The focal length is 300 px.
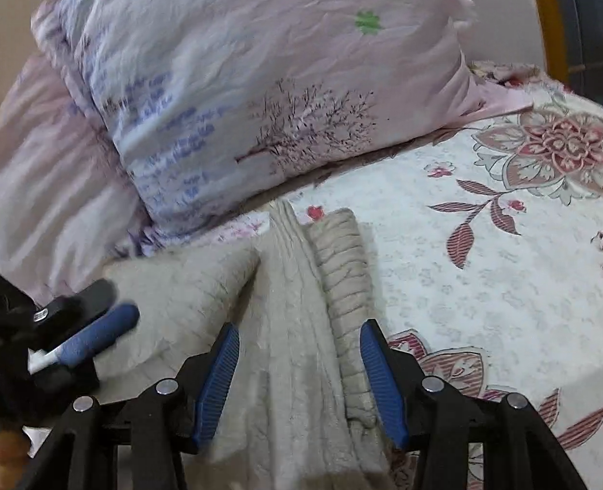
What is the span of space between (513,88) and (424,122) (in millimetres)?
159

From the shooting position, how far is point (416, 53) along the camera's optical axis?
0.210 metres

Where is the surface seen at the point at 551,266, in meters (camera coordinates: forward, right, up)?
(0.137, 0.157, -0.012)

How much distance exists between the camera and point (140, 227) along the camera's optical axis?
339 millimetres

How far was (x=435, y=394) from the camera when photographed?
0.222 ft

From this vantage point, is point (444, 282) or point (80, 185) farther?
point (80, 185)

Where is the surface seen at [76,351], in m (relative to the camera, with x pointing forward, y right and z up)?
(0.101, -0.104, -0.048)

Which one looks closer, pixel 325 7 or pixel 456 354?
pixel 456 354

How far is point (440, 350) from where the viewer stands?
0.143 m

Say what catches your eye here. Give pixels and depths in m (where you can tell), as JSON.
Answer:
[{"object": "beige cable-knit sweater", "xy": [301, 374]}, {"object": "floral bedspread", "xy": [518, 278], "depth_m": 0.145}]

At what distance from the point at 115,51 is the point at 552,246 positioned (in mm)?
402

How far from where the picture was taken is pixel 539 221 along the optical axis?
6.28 inches

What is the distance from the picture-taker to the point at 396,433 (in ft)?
0.210

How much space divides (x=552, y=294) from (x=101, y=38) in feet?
1.435

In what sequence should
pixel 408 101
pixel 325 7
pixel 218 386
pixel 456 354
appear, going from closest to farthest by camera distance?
pixel 218 386
pixel 456 354
pixel 325 7
pixel 408 101

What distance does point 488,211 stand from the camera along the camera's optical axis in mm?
185

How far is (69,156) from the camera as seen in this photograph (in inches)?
10.42

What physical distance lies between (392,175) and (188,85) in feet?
0.669
